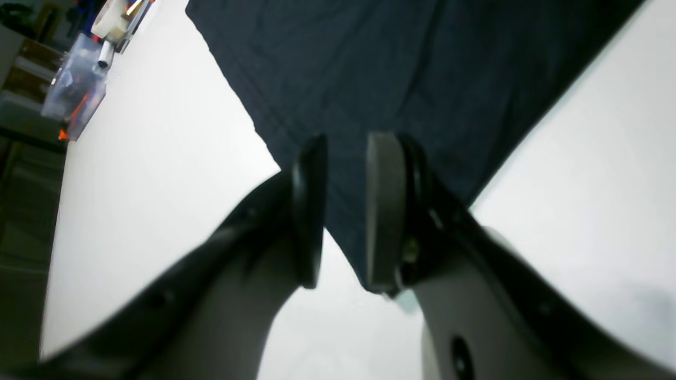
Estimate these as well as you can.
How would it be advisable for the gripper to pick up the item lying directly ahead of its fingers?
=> Pinch the nearest corner and lift gently.
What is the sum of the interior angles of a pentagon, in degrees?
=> 540 degrees
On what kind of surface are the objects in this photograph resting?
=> They are resting on a smooth white tabletop.
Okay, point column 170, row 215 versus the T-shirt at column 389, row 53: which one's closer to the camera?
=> T-shirt at column 389, row 53
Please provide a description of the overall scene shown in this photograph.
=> A piece of dark fabric lies spread across a white tabletop, with one corner pointing towards the dark fingers of a gripper in the foreground. A clear plastic container holding small items is visible at the upper left, near the edge of the table.
